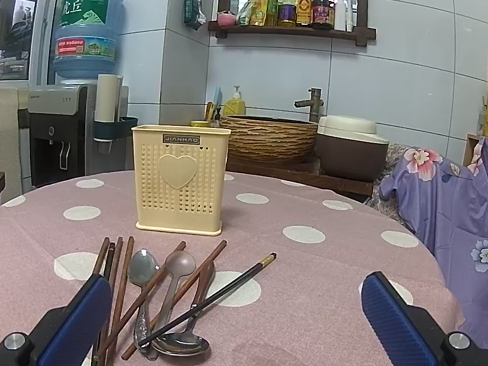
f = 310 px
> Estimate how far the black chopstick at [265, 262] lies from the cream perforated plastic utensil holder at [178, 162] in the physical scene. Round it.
18 centimetres
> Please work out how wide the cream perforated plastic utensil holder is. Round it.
13 centimetres
